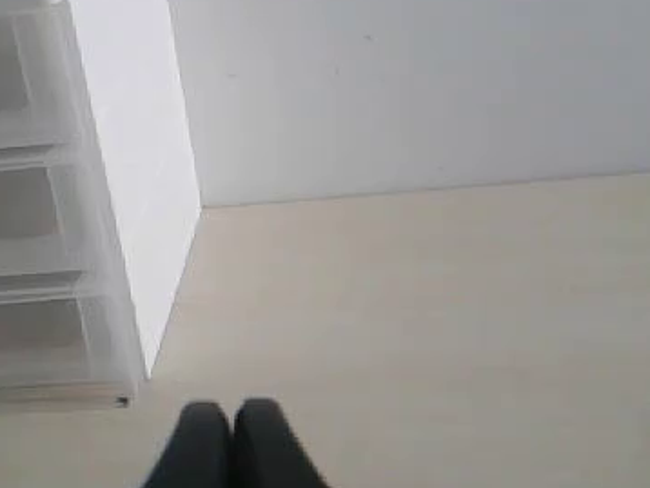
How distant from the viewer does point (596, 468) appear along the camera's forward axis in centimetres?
41.4

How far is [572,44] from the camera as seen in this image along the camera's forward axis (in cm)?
64.9

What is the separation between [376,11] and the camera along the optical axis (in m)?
0.636

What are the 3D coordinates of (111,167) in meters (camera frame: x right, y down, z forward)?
(-0.111, -0.040, 0.456)

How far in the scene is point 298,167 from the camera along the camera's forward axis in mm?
690

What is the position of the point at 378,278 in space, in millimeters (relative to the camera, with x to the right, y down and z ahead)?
(34, 22, 580)

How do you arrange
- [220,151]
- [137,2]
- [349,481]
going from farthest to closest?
[220,151], [137,2], [349,481]

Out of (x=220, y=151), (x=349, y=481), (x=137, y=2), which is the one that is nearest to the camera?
(x=349, y=481)

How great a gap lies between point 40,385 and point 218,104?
0.864ft

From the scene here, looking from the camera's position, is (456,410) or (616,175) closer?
(456,410)

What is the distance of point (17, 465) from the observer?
444 millimetres

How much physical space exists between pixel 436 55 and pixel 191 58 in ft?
0.581

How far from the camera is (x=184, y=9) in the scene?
0.632 metres

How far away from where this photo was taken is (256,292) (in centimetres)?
57.7

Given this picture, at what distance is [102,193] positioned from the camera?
0.448 meters

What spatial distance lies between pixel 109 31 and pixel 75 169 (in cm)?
8.8

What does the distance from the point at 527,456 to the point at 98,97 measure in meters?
0.269

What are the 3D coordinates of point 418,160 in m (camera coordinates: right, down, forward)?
(0.070, -0.064, 0.688)

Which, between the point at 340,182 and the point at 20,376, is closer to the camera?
the point at 20,376

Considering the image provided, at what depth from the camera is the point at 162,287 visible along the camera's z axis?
21.67 inches

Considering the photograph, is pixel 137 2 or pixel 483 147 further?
pixel 483 147

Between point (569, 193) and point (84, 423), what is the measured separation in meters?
0.387

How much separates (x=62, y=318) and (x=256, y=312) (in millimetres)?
129
